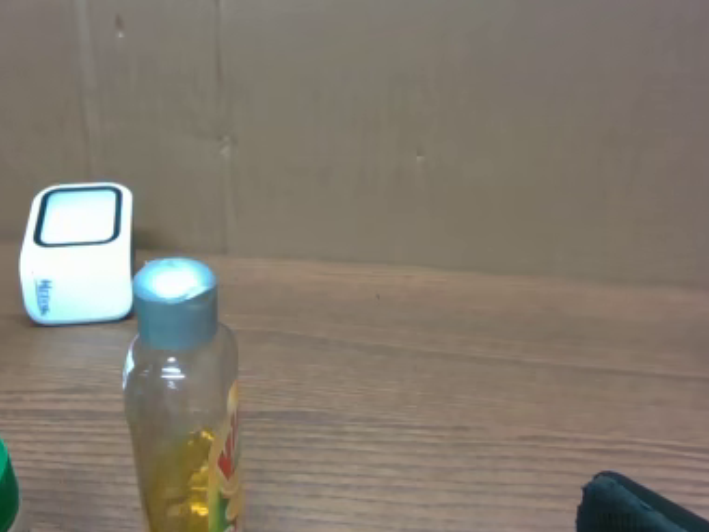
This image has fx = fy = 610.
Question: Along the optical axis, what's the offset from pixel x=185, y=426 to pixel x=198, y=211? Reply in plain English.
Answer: The depth gap between pixel x=185, y=426 and the farther pixel x=198, y=211 is 16.2 in.

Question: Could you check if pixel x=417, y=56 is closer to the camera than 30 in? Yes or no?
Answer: Yes

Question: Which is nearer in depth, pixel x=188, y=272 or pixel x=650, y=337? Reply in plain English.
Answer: Pixel x=188, y=272 and pixel x=650, y=337 differ in depth, and the closer of them is pixel x=188, y=272.

